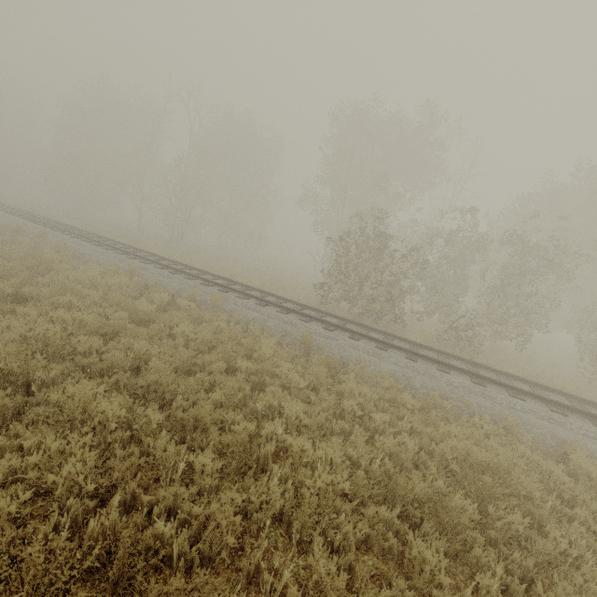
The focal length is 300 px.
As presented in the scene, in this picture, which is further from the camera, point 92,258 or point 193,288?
point 92,258

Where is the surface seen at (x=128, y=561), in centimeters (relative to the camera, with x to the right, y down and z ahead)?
(-151, 232, 264)

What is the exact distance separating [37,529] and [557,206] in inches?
1165

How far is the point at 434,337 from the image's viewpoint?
47.8 ft

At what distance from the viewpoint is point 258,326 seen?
9672 mm

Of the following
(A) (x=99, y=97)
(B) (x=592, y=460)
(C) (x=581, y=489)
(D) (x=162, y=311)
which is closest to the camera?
(C) (x=581, y=489)

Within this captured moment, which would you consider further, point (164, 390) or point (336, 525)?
point (164, 390)

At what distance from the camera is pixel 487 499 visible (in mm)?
4621

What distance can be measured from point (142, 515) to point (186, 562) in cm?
82

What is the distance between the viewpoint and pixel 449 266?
17219 mm

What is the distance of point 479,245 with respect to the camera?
15930 millimetres

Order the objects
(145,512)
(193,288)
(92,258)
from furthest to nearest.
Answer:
1. (92,258)
2. (193,288)
3. (145,512)

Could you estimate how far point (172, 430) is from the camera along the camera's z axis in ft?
16.1

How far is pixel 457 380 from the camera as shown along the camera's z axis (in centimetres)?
895

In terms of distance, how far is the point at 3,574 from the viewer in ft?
7.85

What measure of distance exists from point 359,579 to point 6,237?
19303 mm

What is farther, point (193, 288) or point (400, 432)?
point (193, 288)

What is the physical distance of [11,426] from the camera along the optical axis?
4082 millimetres

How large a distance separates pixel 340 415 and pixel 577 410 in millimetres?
7114

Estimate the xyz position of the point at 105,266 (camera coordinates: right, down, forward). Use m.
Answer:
(-8.66, -1.45, 13.41)

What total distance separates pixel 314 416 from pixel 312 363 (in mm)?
3387
